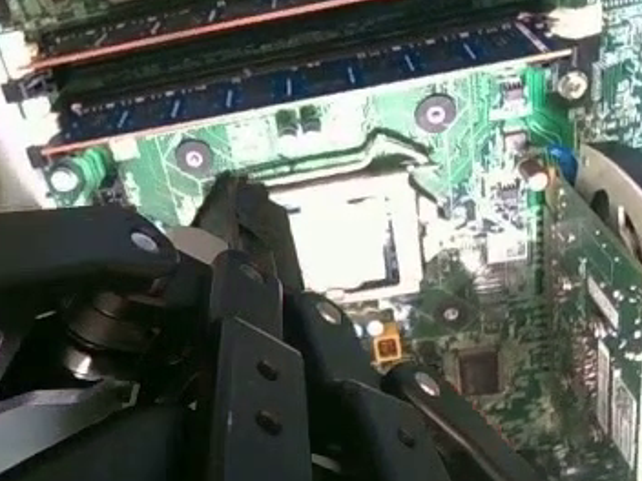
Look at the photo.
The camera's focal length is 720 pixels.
Measured in 3D, the distance from the surface at (418, 2) to the surface at (356, 277) is 91 millimeters.
Measured from the camera, the surface at (303, 347) is 114 millimeters away.
The distance separating the surface at (97, 328) and the surface at (611, 378) is roughly 154 millimeters.
Of the surface at (356, 277) and the surface at (418, 2), the more distant from the viewpoint is the surface at (356, 277).
The estimated distance from the surface at (615, 195) to the surface at (389, 119) is 67 millimeters.
The depth at the surface at (97, 328) is 103 millimeters.
Measured from the camera, the surface at (611, 378) is 207 millimeters away.
From the camera's viewpoint, the farther of the surface at (389, 119) and the surface at (615, 195) is the surface at (389, 119).
